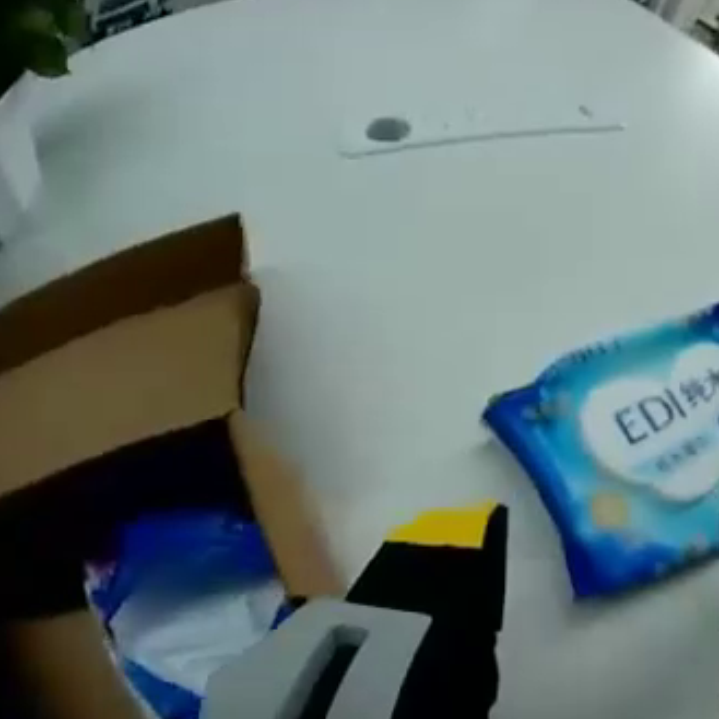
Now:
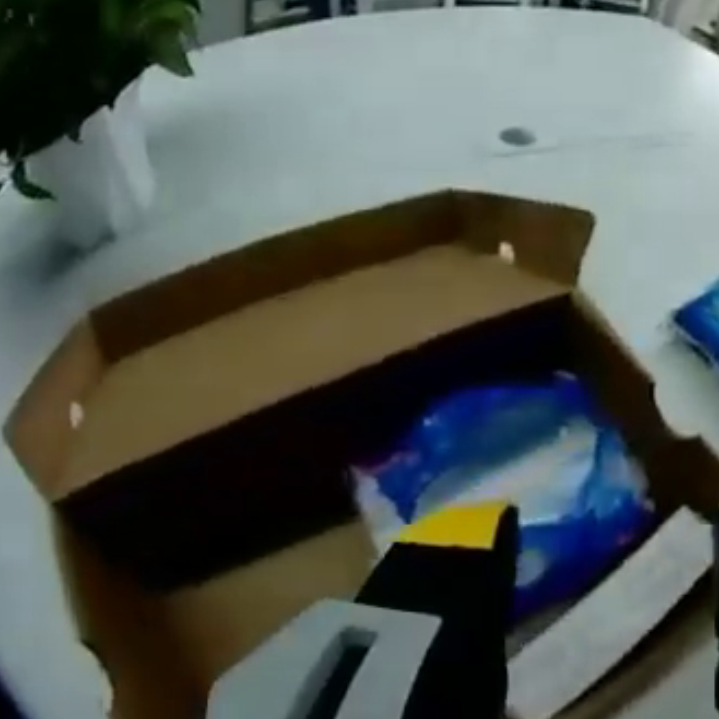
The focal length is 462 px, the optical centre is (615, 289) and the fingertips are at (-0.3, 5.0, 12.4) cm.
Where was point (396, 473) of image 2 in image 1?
[108, 581]
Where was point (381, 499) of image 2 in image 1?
[94, 603]
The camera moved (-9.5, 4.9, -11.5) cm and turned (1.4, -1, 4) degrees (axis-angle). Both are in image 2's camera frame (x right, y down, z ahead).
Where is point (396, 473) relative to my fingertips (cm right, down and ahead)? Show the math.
Match in image 1: (108, 581)
Lens distortion: too large to triangulate
Depth ≈ 17.5 cm
Right of the camera ≈ -9.6 cm
Down from the camera ≈ 8.0 cm
From the fingertips = (right, down, depth) − fingertips = (-9.6, 8.0, 17.5) − (-0.3, 5.0, 12.4) = (-9.3, 3.0, 5.1) cm
Between the fingers? no
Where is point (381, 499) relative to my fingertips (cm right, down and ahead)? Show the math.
Match in image 1: (94, 603)
Lens distortion: too large to triangulate
Depth ≈ 16.8 cm
Right of the camera ≈ -10.2 cm
Down from the camera ≈ 9.1 cm
From the fingertips = (right, down, depth) − fingertips = (-10.2, 9.1, 16.8) − (-0.3, 5.0, 12.4) = (-9.9, 4.1, 4.4) cm
Between the fingers? no
